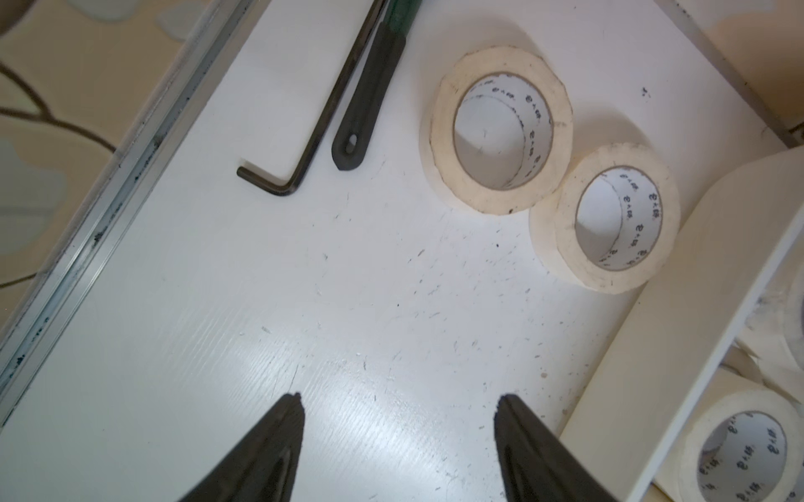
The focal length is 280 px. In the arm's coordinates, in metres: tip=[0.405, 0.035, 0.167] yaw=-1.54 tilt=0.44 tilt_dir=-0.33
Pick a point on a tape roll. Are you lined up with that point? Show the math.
Tape roll: at (495, 137)
Spot straight below the gripper: (371, 301)
Gap right in the picture ~ 0.109 m
Gap up in the picture ~ 0.134 m
Picture right, in the arm's axes = (cos(yaw), sin(yaw)) = (cos(-1.54), sin(-1.54)) = (0.031, -1.000)
Picture up, in the arm's axes = (-sin(yaw), cos(yaw)) = (1.000, 0.031)
Move = gap right * picture right + gap up * picture up = 0.109 * (0.031, -1.000) + 0.134 * (1.000, 0.031) = (0.137, -0.105) m
New position = tip + move = (0.405, 0.035) + (0.137, -0.105) = (0.542, -0.070) m
Length of the move = sqrt(0.137**2 + (-0.105)**2) = 0.173 m
Lined up (within 0.02 m)? 0.173 >= 0.02, so no
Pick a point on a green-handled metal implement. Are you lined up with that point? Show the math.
Green-handled metal implement: at (353, 137)
Spot straight below the gripper: (371, 301)
Gap right in the picture ~ -0.014 m
Gap up in the picture ~ 0.129 m
Picture right, in the arm's axes = (cos(yaw), sin(yaw)) = (cos(-1.54), sin(-1.54)) = (0.031, -1.000)
Picture up, in the arm's axes = (-sin(yaw), cos(yaw)) = (1.000, 0.031)
Move = gap right * picture right + gap up * picture up = -0.014 * (0.031, -1.000) + 0.129 * (1.000, 0.031) = (0.129, 0.018) m
New position = tip + move = (0.405, 0.035) + (0.129, 0.018) = (0.534, 0.053) m
Length of the move = sqrt(0.129**2 + 0.018**2) = 0.130 m
Lined up (within 0.02 m)? 0.130 >= 0.02, so no
